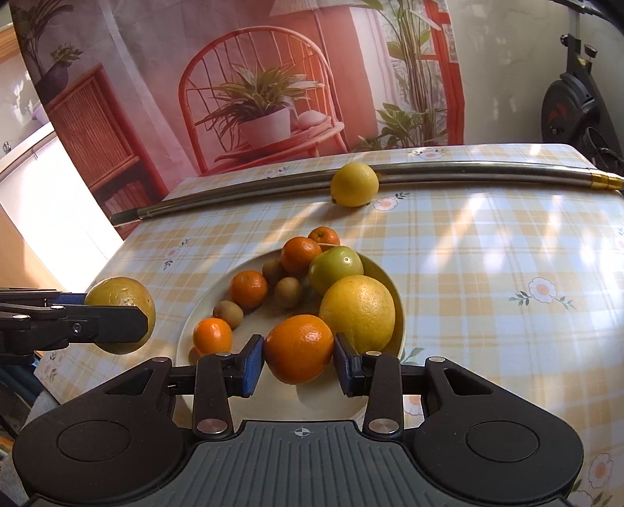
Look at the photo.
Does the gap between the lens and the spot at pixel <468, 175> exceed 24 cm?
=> yes
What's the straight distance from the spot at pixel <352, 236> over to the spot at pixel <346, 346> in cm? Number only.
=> 22
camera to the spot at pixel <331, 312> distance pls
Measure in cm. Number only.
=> 19
